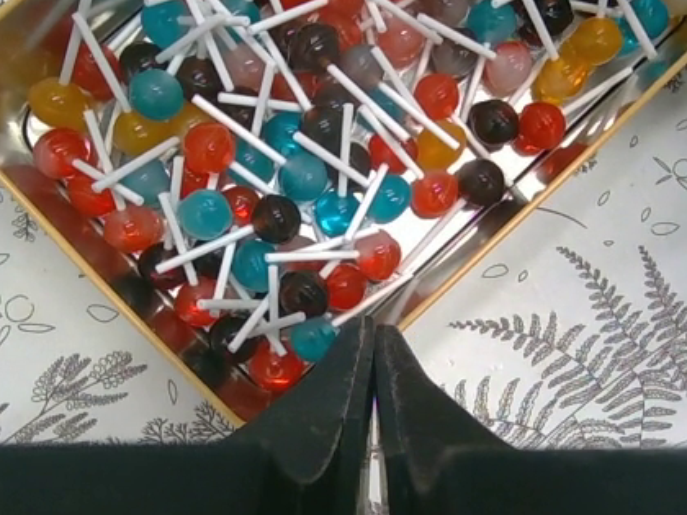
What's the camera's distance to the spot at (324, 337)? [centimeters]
The depth is 17.8 cm.
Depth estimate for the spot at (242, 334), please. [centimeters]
About 18.0 cm.
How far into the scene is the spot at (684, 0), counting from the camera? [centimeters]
It's roughly 18.3 cm from the lens.
